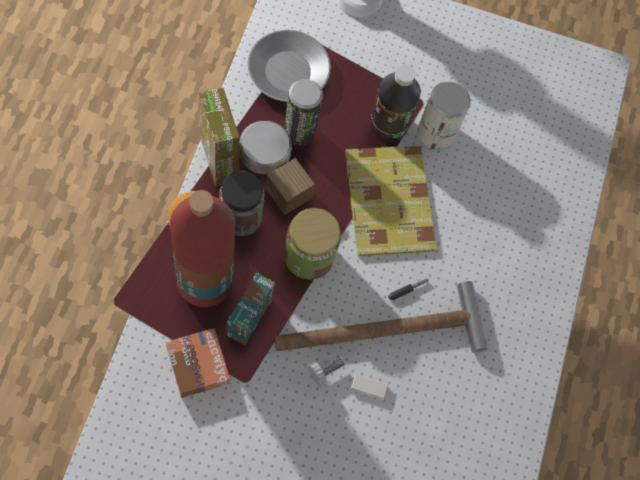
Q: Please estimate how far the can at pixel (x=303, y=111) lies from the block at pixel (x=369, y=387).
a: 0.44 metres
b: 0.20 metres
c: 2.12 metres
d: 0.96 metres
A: a
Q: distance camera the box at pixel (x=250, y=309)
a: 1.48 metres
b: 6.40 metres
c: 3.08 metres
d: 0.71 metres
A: a
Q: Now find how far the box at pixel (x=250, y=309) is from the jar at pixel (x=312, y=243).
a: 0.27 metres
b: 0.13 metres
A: b
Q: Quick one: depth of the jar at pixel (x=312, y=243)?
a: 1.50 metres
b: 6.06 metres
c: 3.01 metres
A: a
